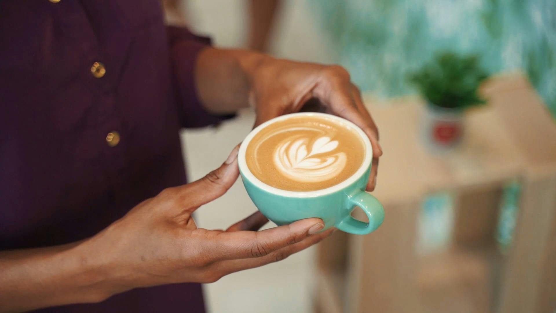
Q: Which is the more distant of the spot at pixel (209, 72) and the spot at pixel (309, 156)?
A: spot at pixel (209, 72)
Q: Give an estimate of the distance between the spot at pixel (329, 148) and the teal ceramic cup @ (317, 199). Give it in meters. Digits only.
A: 0.085
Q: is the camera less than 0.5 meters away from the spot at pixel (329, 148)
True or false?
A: False.
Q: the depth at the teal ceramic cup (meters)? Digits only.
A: 0.616
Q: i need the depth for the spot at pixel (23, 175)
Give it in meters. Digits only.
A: 0.670
